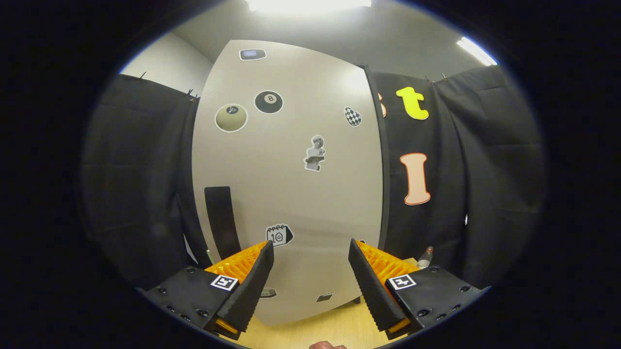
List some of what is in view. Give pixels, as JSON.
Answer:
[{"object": "closed shoe cabinet door", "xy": [291, 184]}]

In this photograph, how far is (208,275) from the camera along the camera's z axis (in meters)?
0.063

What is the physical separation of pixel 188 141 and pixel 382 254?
108.8cm

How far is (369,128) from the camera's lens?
311 millimetres

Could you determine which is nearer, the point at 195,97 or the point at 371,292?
the point at 371,292

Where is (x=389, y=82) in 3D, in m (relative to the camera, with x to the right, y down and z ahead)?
(0.453, -0.684, 0.705)

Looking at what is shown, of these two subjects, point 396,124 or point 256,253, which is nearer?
point 256,253

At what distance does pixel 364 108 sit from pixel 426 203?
2.324 feet

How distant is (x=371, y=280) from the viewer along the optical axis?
79mm

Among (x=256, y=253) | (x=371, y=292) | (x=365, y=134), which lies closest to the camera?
(x=371, y=292)

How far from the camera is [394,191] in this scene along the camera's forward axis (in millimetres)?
726

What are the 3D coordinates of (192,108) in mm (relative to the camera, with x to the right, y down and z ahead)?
(-805, -545, 702)

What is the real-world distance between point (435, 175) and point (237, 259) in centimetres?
93.9

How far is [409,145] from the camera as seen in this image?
0.713 meters

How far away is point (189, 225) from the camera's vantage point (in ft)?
2.470

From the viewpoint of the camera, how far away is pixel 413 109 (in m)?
0.699

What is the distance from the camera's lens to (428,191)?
2.288 ft

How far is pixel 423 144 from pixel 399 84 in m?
0.460
